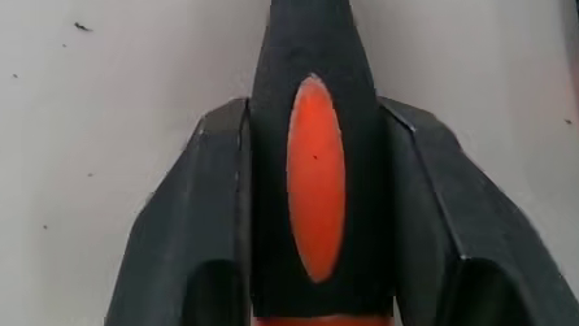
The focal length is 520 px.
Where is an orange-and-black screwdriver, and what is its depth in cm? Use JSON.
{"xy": [317, 153], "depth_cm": 7.6}
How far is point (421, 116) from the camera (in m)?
0.08
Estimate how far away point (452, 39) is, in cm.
10.5
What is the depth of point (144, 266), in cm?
6.1
